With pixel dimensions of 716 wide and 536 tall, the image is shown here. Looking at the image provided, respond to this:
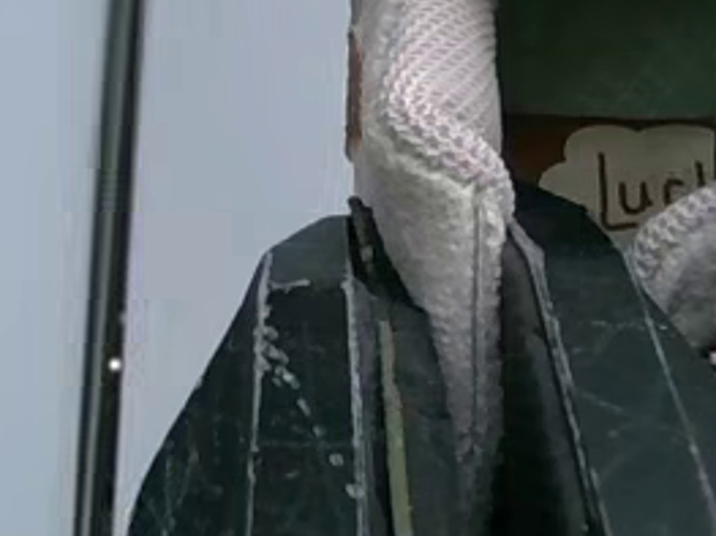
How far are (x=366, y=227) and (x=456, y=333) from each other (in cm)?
1.1

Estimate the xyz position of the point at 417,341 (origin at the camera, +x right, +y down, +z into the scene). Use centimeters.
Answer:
(0.4, 0.5, 7.3)

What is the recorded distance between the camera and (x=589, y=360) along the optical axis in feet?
0.226

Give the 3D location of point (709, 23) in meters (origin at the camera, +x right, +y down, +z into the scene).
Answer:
(0.035, -0.025, 0.107)

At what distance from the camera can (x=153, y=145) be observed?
0.735 m

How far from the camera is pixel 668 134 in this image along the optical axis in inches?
4.13

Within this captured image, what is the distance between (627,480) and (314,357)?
0.020 metres

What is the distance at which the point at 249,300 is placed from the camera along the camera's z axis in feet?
0.240

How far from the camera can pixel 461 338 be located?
0.076m

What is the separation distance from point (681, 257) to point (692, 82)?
0.101ft

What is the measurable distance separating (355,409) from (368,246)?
0.017m

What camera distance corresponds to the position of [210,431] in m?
0.067

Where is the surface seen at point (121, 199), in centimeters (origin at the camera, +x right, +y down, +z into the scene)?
(-16.1, -4.8, 72.8)

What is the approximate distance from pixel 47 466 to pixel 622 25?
644 mm

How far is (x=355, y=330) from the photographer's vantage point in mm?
71

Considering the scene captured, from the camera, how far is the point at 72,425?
0.702m

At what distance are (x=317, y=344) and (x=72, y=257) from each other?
654 millimetres

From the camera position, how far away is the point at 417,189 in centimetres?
7.6
